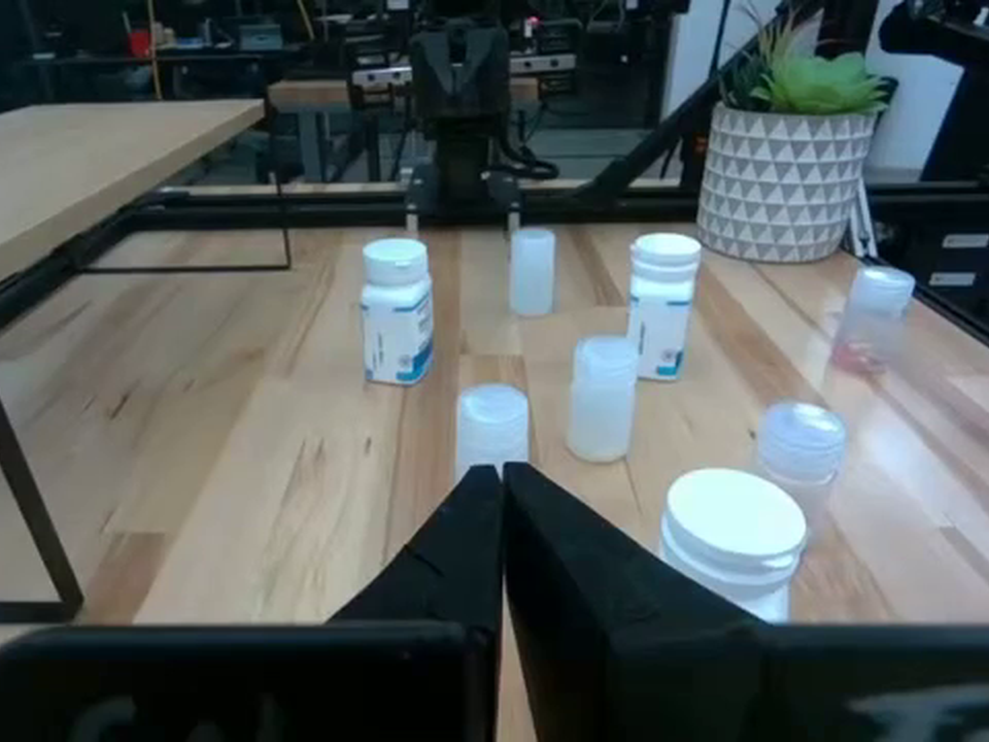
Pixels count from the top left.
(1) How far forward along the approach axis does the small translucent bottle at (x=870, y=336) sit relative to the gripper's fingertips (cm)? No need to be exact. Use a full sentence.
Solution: In the pointing direction, the distance still to close between the jaws and the small translucent bottle at (x=870, y=336) is 30 cm.
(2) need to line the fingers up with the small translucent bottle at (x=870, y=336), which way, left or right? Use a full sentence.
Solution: For alignment with the small translucent bottle at (x=870, y=336), the direction of travel is right.
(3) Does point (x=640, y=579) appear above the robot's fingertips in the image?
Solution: No.
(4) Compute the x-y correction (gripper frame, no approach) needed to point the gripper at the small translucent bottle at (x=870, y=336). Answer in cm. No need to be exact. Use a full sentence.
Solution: The in-plane displacement from the gripper axis to the small translucent bottle at (x=870, y=336) amounts to 26 cm to the right and 6 cm down.
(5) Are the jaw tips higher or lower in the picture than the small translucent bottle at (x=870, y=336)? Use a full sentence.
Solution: In the picture, the jaw tips appear lower than the small translucent bottle at (x=870, y=336).
